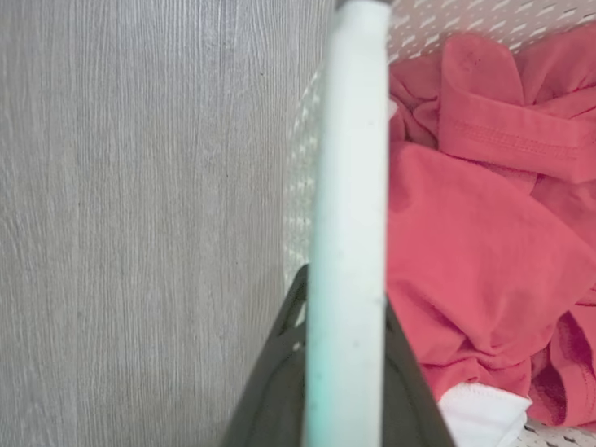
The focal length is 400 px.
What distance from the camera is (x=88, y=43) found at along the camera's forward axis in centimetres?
40.8

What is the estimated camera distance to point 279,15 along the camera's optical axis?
0.443m

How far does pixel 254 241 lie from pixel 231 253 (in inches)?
1.10

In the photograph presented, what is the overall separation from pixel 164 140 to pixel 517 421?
39.1cm

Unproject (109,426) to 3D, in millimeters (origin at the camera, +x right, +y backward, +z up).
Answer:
(-196, -436, -212)

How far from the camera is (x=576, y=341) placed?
0.195 m

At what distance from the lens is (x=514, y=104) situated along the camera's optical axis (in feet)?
0.550

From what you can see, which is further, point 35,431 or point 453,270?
point 35,431

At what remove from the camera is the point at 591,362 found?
18.9 cm

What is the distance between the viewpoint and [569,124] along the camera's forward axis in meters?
0.161

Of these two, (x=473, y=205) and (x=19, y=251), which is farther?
(x=19, y=251)

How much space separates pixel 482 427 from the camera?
0.180m

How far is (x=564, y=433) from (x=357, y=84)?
22.4cm

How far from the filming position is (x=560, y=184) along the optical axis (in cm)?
17.9

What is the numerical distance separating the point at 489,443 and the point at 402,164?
14.1 centimetres

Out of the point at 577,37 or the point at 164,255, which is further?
the point at 164,255

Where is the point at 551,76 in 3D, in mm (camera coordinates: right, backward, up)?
(115, -167, 68)

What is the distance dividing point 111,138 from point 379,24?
0.403m

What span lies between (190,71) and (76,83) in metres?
0.107

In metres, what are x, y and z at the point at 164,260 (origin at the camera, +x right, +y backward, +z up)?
(-0.139, -0.436, -0.038)

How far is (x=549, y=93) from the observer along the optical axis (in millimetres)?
170
